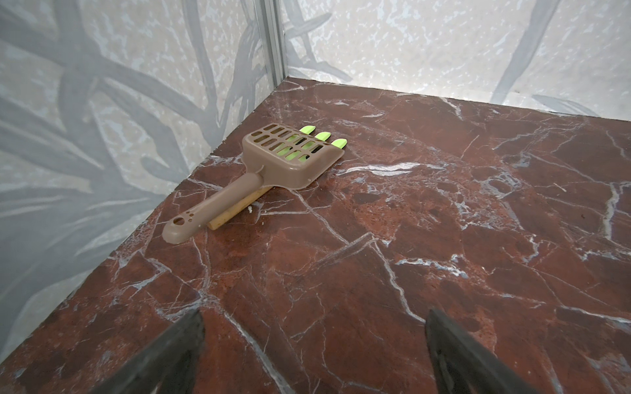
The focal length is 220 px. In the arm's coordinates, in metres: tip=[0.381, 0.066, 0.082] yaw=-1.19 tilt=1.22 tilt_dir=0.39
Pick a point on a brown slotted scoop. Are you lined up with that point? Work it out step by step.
Brown slotted scoop: pixel (290, 159)
Where the gripper would land if it went straight down: (318, 355)
Gap right in the picture ≈ -0.024 m
Gap up in the picture ≈ 0.142 m
Picture right, in the arm's axes = (cos(yaw), sin(yaw)) = (cos(-1.19), sin(-1.19)) = (0.372, -0.928)
Picture up, in the arm's axes = (-sin(yaw), cos(yaw)) = (0.928, 0.372)
Move = gap right × picture right + gap up × picture up = -0.024 × (0.372, -0.928) + 0.142 × (0.928, 0.372) = (0.123, 0.075) m
Target = tip + move = (0.381, 0.066) + (0.123, 0.075) = (0.504, 0.141) m
Distance to move = √(0.123² + 0.075²) = 0.144 m
Lined up (within 0.02 m)? 0.144 ≥ 0.02, so no
